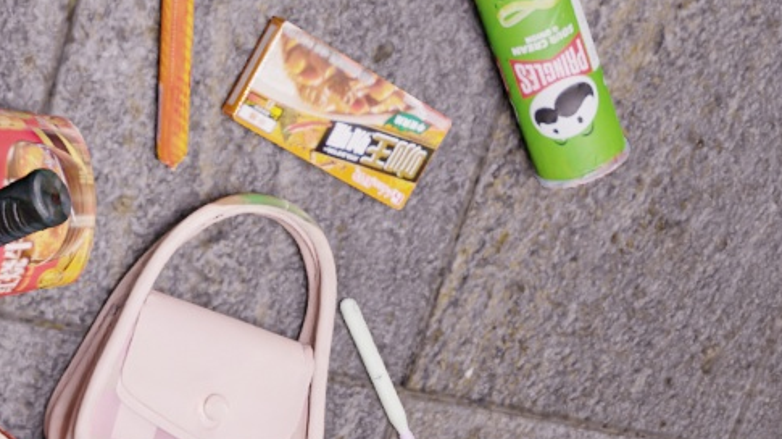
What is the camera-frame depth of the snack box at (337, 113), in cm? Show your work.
Opposite edges: (247, 61), (426, 165)
Actual size across the view ≈ 14.5 cm
Apparent size = √((426 - 247)² + (165 - 61)²) = 207 px
Focal length ≈ 1480 px
Depth = focal length · actual size / apparent size = 1480 · 14.5 / 207 = 103.7 cm
